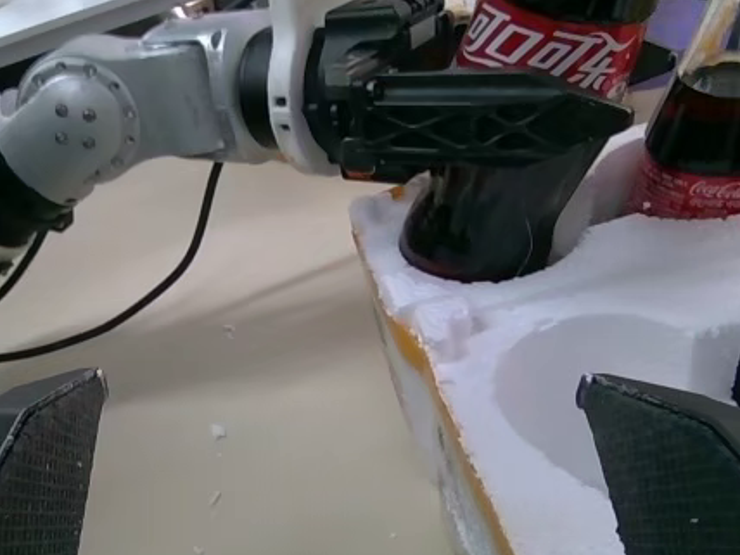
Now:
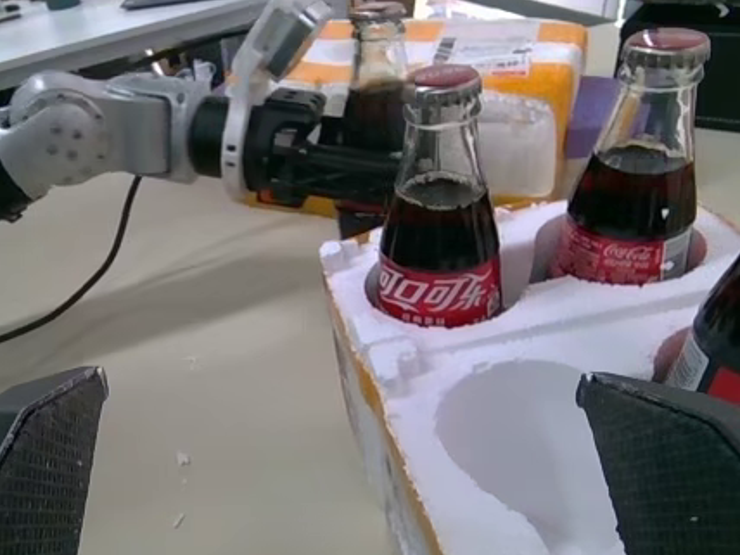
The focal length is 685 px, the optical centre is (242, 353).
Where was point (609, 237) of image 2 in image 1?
[696, 174]
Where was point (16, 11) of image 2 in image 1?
out of view
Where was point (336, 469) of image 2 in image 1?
[382, 439]
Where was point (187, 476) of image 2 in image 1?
[222, 450]
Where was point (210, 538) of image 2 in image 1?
[247, 516]
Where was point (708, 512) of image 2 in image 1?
on the gripper
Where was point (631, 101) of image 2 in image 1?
[728, 6]
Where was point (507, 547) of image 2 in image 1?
[584, 530]
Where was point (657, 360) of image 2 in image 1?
out of view
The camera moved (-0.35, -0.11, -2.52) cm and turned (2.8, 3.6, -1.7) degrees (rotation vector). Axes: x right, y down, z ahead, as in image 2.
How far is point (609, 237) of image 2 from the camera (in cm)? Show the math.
Same point in image 1: (696, 174)
Lens distortion: small
Without the rotation = (696, 174) rotated by (-2.8, -3.6, 1.7) degrees = (636, 228)
Parallax in x = 636 - 609 = 27 px
Pixels from centre = 636 - 242 = 394 px
Depth = (focal length * move right - pixels from centre * move ahead) / parallax = (685 * (-0.35) - 394 * (-2.52)) / 27 = (-239.75 - (-992.88)) / 27 = 753.13 / 27 = 27.9 cm
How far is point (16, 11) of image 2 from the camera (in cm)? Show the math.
Same point in image 1: out of view, so can't triangulate
Estimated depth ~ 146.2 cm
